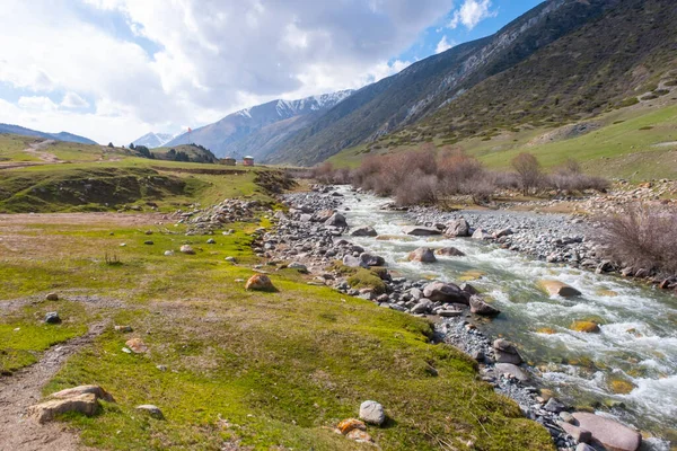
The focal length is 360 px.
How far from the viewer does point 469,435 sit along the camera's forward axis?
28.1ft

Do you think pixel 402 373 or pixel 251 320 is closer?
pixel 402 373

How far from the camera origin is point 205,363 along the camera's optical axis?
10.4 m

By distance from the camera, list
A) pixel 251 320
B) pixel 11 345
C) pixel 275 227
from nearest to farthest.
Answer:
pixel 11 345, pixel 251 320, pixel 275 227

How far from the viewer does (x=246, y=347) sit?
11.4 metres

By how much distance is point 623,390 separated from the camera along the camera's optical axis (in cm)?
1192

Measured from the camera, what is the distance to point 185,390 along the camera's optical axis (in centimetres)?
880

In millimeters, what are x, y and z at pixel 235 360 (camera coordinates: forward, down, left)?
(10672, 4001, 3063)

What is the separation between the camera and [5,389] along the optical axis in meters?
7.70

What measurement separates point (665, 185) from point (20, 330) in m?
58.3

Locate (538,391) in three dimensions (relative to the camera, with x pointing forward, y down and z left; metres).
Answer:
(11.62, 5.38, -6.47)

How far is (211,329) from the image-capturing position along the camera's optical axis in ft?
40.8

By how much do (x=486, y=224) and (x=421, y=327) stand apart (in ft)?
98.0

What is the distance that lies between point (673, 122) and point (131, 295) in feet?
285

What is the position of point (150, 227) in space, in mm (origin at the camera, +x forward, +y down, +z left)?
(34625, 163, 18086)

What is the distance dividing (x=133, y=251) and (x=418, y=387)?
21.3m

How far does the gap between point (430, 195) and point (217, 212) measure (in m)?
34.5

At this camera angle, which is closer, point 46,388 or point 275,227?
point 46,388

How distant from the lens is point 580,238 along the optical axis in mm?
30078

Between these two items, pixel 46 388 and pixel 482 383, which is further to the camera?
pixel 482 383

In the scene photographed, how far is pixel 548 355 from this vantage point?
14.1 metres

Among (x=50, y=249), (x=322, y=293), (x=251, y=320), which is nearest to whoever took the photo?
(x=251, y=320)

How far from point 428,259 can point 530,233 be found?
13.0 m
